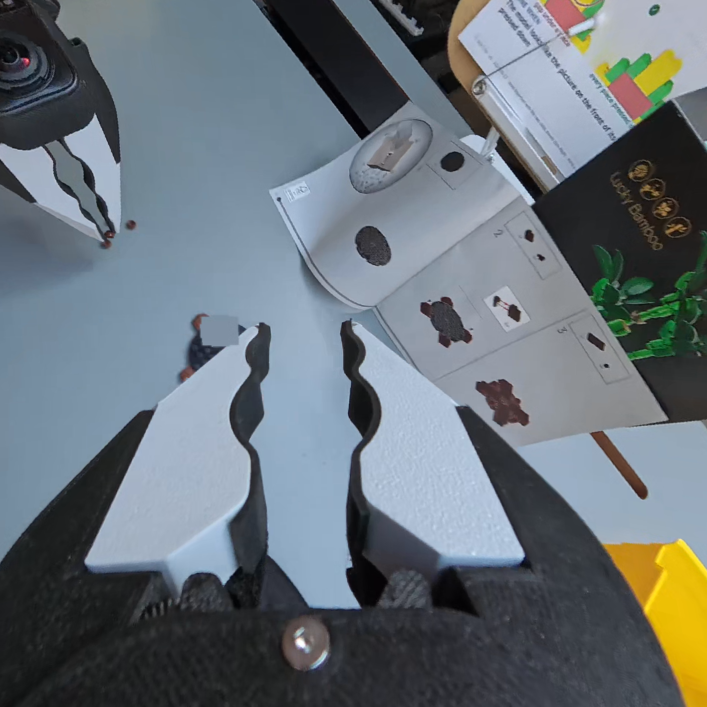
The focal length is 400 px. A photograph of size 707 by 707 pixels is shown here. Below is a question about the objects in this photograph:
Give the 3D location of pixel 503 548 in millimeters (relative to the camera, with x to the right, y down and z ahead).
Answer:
(24, 32, 67)

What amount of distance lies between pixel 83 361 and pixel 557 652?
0.361 meters

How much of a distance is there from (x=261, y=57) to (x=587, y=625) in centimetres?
59.5

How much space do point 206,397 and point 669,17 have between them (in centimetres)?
43.9

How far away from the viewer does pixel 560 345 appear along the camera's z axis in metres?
0.346

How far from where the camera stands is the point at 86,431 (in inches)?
11.77

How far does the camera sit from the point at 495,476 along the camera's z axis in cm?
8.0

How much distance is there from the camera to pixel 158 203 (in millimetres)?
377

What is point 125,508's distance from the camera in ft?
0.219

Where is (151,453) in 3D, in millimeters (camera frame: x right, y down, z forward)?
(-42, 21, 78)

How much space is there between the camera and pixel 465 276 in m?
0.373

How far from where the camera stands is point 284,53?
1.632ft

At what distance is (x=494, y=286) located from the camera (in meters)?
0.363

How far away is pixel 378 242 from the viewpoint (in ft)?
1.240

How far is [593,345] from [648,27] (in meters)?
0.244

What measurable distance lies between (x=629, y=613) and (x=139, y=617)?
2.72 inches

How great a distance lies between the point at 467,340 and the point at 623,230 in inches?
5.76

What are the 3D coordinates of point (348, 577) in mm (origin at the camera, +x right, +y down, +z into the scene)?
(-7, 198, 351)
